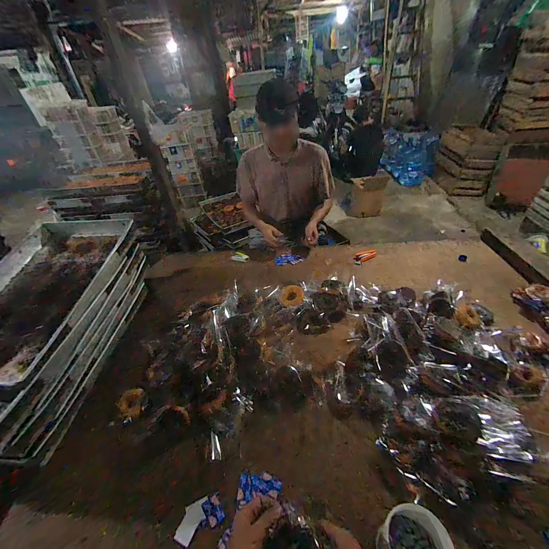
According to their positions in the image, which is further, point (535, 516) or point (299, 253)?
point (299, 253)

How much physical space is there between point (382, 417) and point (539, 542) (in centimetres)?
34.5

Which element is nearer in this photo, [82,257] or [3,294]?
[3,294]

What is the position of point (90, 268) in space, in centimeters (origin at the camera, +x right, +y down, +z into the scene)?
(-60.8, -2.0, 87.2)

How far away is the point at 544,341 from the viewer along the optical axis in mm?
808

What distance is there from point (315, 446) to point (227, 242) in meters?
1.493

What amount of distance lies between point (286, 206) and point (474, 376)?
101.6 cm

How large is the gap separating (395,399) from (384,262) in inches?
25.78

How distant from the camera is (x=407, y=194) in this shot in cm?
242.8

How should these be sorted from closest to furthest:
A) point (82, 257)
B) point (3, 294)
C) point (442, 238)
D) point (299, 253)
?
point (3, 294)
point (82, 257)
point (299, 253)
point (442, 238)

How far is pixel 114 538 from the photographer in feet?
1.746

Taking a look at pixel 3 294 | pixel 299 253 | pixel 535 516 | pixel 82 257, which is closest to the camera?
pixel 535 516

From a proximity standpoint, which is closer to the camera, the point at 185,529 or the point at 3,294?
the point at 185,529

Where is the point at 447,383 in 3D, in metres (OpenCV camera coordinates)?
(0.483, 0.304, 0.735)

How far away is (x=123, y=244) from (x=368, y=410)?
3.017 feet

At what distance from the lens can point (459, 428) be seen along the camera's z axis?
0.650m

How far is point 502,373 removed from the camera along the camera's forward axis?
0.746 m

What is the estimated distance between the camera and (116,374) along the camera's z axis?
2.801 ft

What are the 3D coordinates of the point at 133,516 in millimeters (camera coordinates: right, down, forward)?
(-303, 518, 564)

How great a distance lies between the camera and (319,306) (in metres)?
0.947

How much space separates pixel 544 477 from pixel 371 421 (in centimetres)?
35.8

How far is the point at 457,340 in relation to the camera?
81.5 centimetres

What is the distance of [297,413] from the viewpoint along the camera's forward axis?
0.740 metres
